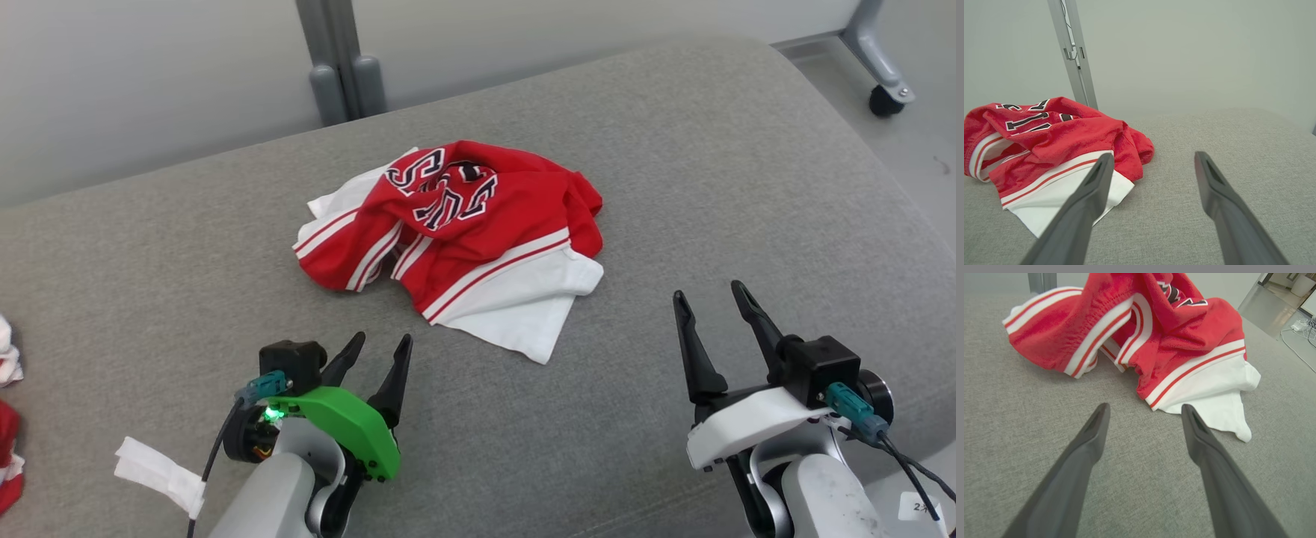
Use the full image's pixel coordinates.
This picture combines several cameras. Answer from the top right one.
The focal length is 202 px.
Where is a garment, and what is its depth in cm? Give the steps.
Position in the image: (1057, 134)
Edges: (1002, 208), (1087, 106)
Size in pixels = √((1087 - 1002)² + (208 - 106)²) = 133 px
Physical size ≈ 18.1 cm
Depth = focal length × physical size / size in pixels = 202 × 18.1 / 133 = 27.5 cm
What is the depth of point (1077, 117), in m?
0.32
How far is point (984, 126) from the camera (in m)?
0.27
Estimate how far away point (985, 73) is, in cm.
67.9
